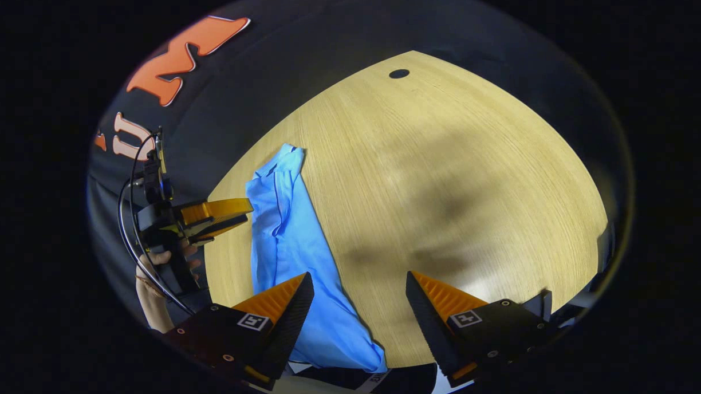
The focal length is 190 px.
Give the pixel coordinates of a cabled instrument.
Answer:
[153,216]

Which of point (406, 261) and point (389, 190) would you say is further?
point (389, 190)

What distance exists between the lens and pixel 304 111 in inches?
18.86

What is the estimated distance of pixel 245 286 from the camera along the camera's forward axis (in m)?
0.355

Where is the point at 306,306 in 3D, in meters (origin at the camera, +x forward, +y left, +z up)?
(0.114, 0.035, -0.096)

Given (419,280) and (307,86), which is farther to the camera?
(307,86)

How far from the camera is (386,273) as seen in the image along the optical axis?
0.677ft

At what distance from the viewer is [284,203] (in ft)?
1.133

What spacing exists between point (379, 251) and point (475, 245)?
0.392ft

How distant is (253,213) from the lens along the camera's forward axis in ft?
1.291

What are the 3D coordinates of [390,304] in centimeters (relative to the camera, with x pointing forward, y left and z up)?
(18.7, -4.9, -15.2)

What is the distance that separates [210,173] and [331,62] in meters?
0.650

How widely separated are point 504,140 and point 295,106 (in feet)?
1.798

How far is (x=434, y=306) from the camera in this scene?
8.2 cm

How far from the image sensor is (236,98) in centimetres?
36.2

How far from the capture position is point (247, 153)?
0.600 m

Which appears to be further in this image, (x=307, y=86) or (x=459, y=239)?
(x=307, y=86)

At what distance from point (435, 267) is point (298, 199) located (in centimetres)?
26.3
